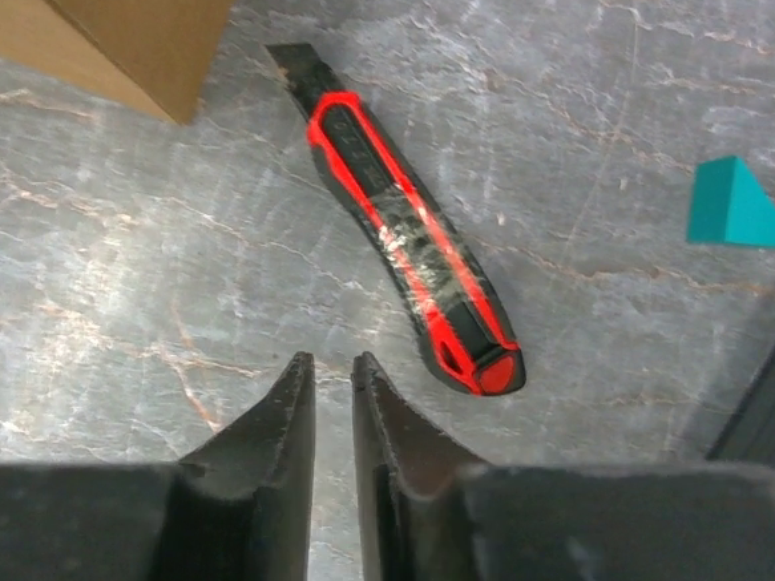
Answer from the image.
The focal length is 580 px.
Centering the tool tip on the box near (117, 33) calls for a sideways translation of 2.3 inches left.
Relative to the gripper, the teal block is on the right.
Only counting the approach direction, the box is forward of the fingertip plane by 2.7 inches.
